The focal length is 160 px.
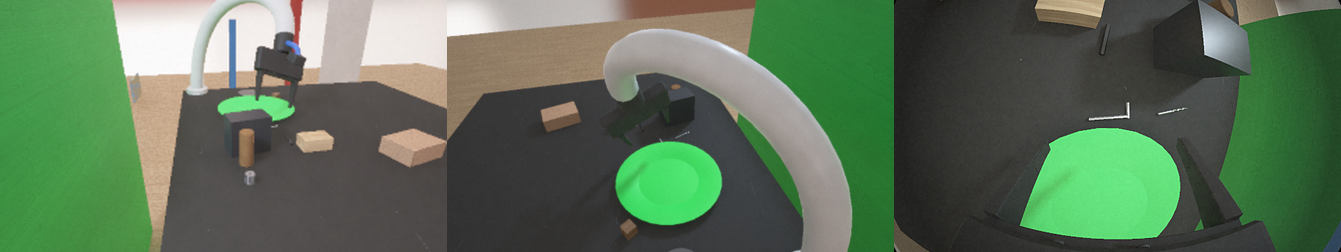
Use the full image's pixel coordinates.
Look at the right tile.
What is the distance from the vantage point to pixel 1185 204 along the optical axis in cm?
26.7

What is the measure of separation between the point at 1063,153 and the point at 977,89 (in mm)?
137

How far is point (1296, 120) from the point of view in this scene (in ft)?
0.803

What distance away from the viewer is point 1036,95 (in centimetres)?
16.2

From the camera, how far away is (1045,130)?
171 mm

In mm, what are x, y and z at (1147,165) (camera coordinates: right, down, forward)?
(40, 53, 207)

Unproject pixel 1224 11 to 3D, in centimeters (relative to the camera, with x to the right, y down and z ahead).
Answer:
(13.8, -14.7, 13.2)

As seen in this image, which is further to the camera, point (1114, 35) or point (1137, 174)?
point (1137, 174)

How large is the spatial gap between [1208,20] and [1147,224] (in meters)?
0.300

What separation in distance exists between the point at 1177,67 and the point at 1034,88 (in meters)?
0.173

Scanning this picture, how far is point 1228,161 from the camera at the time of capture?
18.83 inches

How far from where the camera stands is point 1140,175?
21.4 centimetres

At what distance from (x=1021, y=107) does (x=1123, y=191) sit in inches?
6.85

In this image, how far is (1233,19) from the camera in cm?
24.1

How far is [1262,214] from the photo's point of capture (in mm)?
289

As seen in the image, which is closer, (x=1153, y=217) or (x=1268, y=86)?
(x=1153, y=217)

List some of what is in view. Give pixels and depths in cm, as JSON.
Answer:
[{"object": "block", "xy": [1071, 12], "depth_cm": 13.0}, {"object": "plate", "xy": [1104, 187], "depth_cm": 20.1}, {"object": "hex key", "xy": [1113, 116], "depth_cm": 19.0}]
